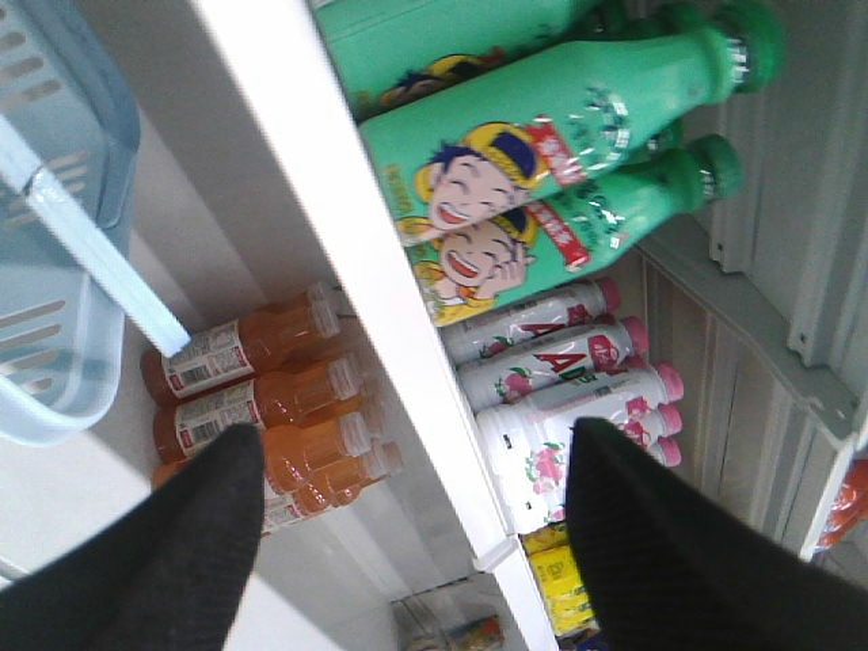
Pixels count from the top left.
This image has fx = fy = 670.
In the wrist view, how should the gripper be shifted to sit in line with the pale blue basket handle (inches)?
Left 5.4in, up 1.0in
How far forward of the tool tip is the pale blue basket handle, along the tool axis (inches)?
5.6in
